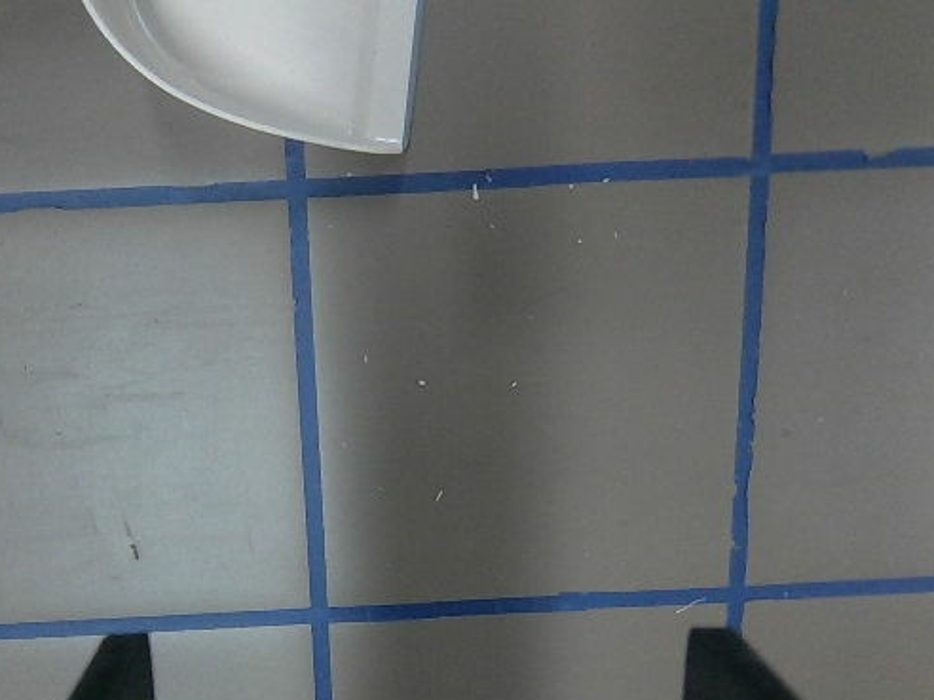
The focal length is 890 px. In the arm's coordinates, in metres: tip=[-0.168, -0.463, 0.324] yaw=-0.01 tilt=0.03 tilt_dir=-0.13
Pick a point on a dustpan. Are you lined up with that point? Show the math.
Dustpan: at (291, 54)
Where the gripper would land: (373, 369)
Error right in the picture ≈ -0.039 m
Error up in the picture ≈ 0.160 m
Picture right, in the arm's axes = (cos(yaw), sin(yaw)) = (cos(-0.01), sin(-0.01)) = (1.000, -0.010)
Picture up, in the arm's axes = (-sin(yaw), cos(yaw)) = (0.010, 1.000)
Move = error right · picture right + error up · picture up = -0.039 · (1.000, -0.010) + 0.160 · (0.010, 1.000) = (-0.037, 0.160) m
Goal = tip + move = (-0.168, -0.463) + (-0.037, 0.160) = (-0.205, -0.303) m
Distance to move = √((-0.037)² + 0.160²) = 0.164 m
Lined up (within 0.02 m)? 0.164 ≥ 0.02, so no
